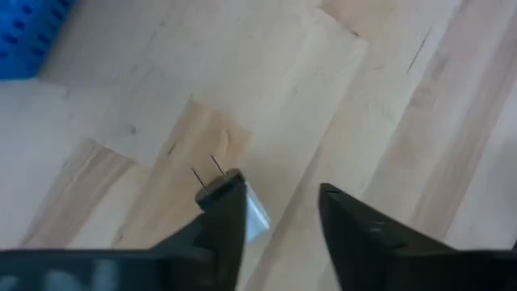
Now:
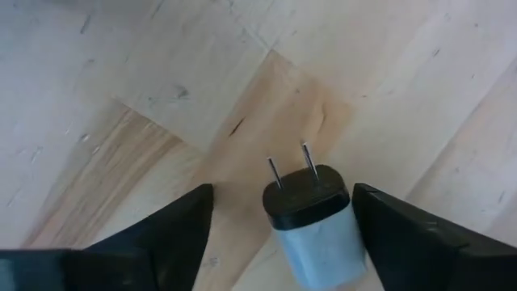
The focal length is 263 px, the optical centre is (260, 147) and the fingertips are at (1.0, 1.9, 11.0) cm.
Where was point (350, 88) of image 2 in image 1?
[245, 118]
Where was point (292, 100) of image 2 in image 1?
[207, 129]
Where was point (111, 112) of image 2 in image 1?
[84, 147]
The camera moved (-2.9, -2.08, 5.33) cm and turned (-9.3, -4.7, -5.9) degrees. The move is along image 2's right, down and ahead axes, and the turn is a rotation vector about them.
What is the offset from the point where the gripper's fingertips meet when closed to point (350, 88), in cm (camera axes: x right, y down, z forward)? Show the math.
Match in image 1: (245, 118)
Lens distortion: small
Corrected for the turn = (245, 118) rotated by (9.3, 4.7, 5.9) degrees = (272, 73)
Disparity in x = 272 - 350 = -78 px
Pixels from centre = 272 - 260 = 12 px
Depth = (focal length * move right - pixels from centre * move ahead) / disparity = (263 * (-2.9) - 12 * 5.33) / (-78) = (-762.7 - 63.96) / (-78) = -826.66 / (-78) = 10.6 cm
Right of the camera = (x - centre x) * depth / focal length = (350 - 260) * 10.6 / 263 = 3.6 cm
Down from the camera = (y - centre y) * depth / focal length = (88 - 147) * 10.6 / 263 = -2.4 cm
Offset = (right, down, depth) - fingertips = (3.6, -2.4, 10.6) - (1.0, 1.9, 11.0) = (2.6, -4.3, -0.4) cm
Would closing now pinch that exact spot? no
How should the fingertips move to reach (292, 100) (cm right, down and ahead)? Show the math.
Match in image 1: (207, 129)
Lens distortion: small
Corrected for the turn = (207, 129) rotated by (9.3, 4.7, 5.9) degrees = (232, 81)
Disparity in x = 232 - 292 = -60 px
Pixels from centre = 232 - 260 = -28 px
Depth = (focal length * move right - pixels from centre * move ahead) / disparity = (263 * (-2.9) - (-28) * 5.33) / (-60) = (-762.7 - (-149.24)) / (-60) = -613.46 / (-60) = 10.2 cm
Right of the camera = (x - centre x) * depth / focal length = (292 - 260) * 10.2 / 263 = 1.2 cm
Down from the camera = (y - centre y) * depth / focal length = (100 - 147) * 10.2 / 263 = -1.8 cm
Offset = (right, down, depth) - fingertips = (1.2, -1.8, 10.2) - (1.0, 1.9, 11.0) = (0.2, -3.7, -0.8) cm
Would closing now pinch that exact spot? no
